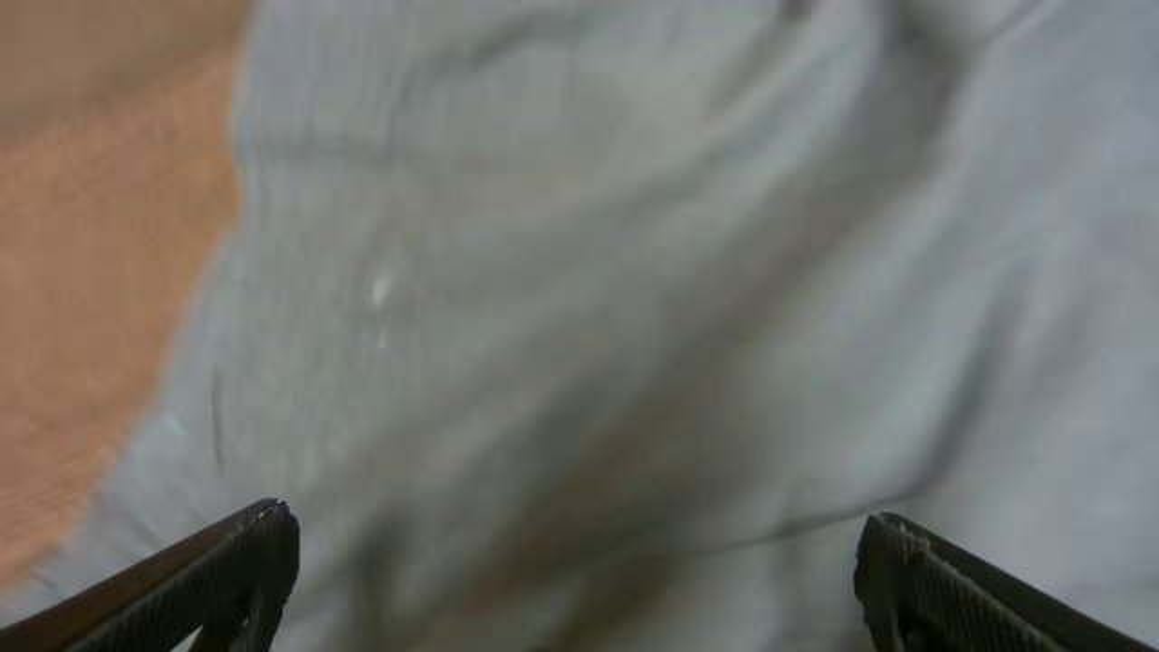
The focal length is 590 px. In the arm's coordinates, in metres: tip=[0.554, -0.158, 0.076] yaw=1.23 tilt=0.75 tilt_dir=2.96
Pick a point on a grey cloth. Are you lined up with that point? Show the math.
Grey cloth: pixel (681, 281)
Spot straight below the gripper: (615, 518)
Offset right in the image ~ 0.020 m
Offset up in the image ~ 0.072 m
Image right, in the arm's axes = (cos(yaw), sin(yaw)) = (cos(1.23), sin(1.23)) = (0.334, 0.942)
Image up, in the arm's axes = (-sin(yaw), cos(yaw)) = (-0.942, 0.334)
Move = offset right * image right + offset up * image up = 0.020 * (0.334, 0.942) + 0.072 * (-0.942, 0.334) = (-0.061, 0.043) m
Target = tip + move = (0.554, -0.158) + (-0.061, 0.043) = (0.493, -0.115) m
Length of the move = sqrt((-0.061)**2 + 0.043**2) = 0.075 m
Lined up (within 0.02 m)? 0.075 >= 0.02, so no
